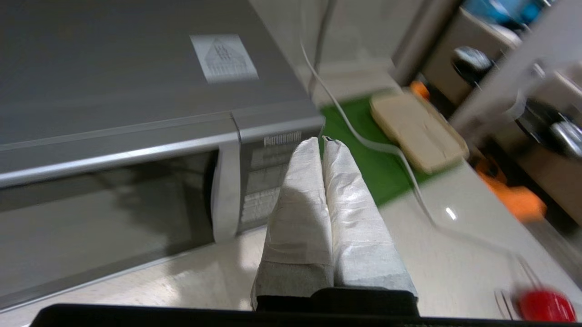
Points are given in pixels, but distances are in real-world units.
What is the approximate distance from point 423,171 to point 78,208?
646 mm

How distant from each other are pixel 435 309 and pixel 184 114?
0.527m

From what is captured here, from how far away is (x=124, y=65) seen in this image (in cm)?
31.4

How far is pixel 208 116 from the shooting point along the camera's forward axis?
0.951 feet

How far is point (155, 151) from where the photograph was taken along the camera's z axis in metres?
0.258

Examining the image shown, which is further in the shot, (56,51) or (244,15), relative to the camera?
(244,15)

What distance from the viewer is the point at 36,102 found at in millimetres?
260

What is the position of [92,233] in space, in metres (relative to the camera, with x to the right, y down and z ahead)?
(-0.215, 0.074, 0.315)

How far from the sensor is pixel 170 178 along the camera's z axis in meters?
0.294

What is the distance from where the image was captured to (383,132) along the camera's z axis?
2.527 feet

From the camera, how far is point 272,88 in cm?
33.5

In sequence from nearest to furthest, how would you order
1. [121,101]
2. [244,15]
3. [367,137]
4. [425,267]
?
[121,101] < [244,15] < [425,267] < [367,137]

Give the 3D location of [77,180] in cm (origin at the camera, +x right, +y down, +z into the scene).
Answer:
(-18.1, 1.4, 24.6)

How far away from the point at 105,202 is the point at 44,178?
0.062 meters

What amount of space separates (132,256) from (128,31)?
0.291m

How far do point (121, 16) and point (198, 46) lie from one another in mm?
114

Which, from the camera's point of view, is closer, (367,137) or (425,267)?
(425,267)

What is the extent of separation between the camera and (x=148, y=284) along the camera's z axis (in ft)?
1.476

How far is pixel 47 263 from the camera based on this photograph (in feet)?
1.074

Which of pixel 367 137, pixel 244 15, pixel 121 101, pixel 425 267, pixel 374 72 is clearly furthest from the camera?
pixel 374 72

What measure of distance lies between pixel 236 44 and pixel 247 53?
2.3 cm

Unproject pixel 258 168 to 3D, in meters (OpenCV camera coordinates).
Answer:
(-0.038, 0.005, 0.339)

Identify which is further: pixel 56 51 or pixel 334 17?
pixel 334 17
